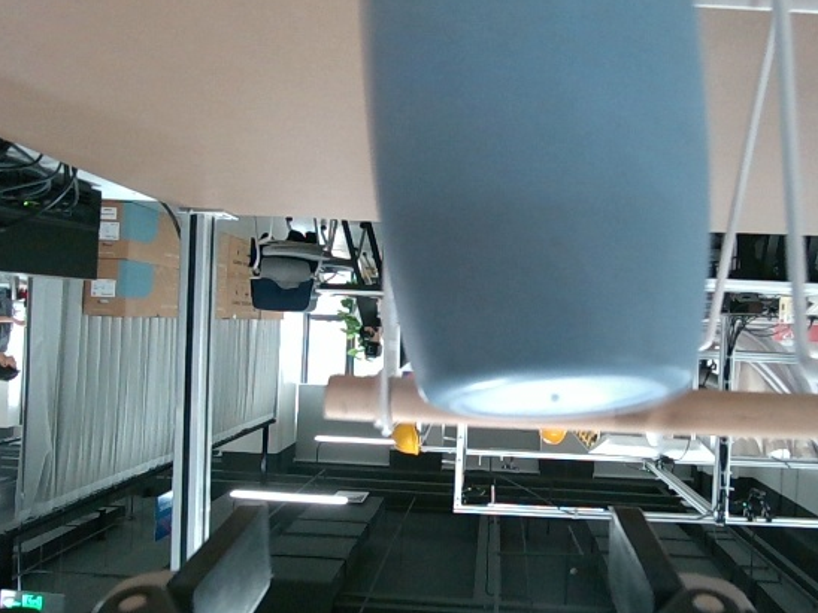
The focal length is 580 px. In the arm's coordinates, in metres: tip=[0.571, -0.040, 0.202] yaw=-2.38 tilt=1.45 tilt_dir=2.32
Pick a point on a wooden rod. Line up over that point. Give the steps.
Wooden rod: pixel (800, 410)
Where the gripper would land: (445, 420)
Error right in the image ~ 0.101 m
Error up in the image ~ 0.000 m
Image right, in the arm's axes = (cos(yaw), sin(yaw)) = (cos(-2.38), sin(-2.38)) = (-0.724, -0.690)
Image up, in the arm's axes = (-sin(yaw), cos(yaw)) = (0.690, -0.724)
Move = error right * image right + error up * image up = 0.101 * (-0.724, -0.690) + 0.000 * (0.690, -0.724) = (-0.073, -0.070) m
New position = tip + move = (0.571, -0.040) + (-0.073, -0.070) = (0.498, -0.110) m
Distance to move = sqrt((-0.073)**2 + (-0.070)**2) = 0.101 m
Lined up before the move (within 0.02 m)? 0.101 >= 0.02, so no
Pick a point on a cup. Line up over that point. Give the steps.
Cup: pixel (533, 184)
Where the gripper would land: (445, 420)
Error right in the image ~ 0.016 m
Error up in the image ~ 0.083 m
Image right, in the arm's axes = (cos(yaw), sin(yaw)) = (cos(-2.38), sin(-2.38)) = (-0.724, -0.690)
Image up, in the arm's axes = (-sin(yaw), cos(yaw)) = (0.690, -0.724)
Move = error right * image right + error up * image up = 0.016 * (-0.724, -0.690) + 0.083 * (0.690, -0.724) = (0.046, -0.071) m
New position = tip + move = (0.571, -0.040) + (0.046, -0.071) = (0.617, -0.111) m
Distance to move = sqrt(0.046**2 + (-0.071)**2) = 0.085 m
Lined up before the move (within 0.02 m)? 0.085 >= 0.02, so no
